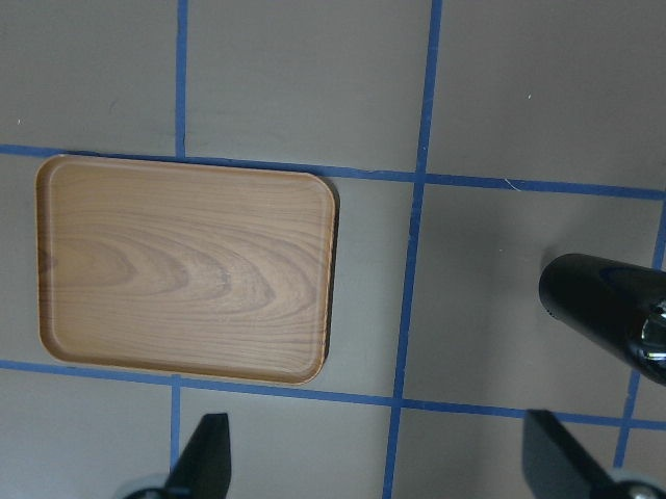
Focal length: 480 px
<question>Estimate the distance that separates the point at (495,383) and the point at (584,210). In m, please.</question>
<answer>0.200 m</answer>
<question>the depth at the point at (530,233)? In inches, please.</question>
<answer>19.2 in</answer>
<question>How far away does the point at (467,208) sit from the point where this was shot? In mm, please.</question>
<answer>486 mm</answer>
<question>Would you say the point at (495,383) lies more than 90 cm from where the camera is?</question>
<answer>Nope</answer>
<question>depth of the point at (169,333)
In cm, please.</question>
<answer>52.5 cm</answer>
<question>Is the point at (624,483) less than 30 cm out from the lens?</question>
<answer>Yep</answer>
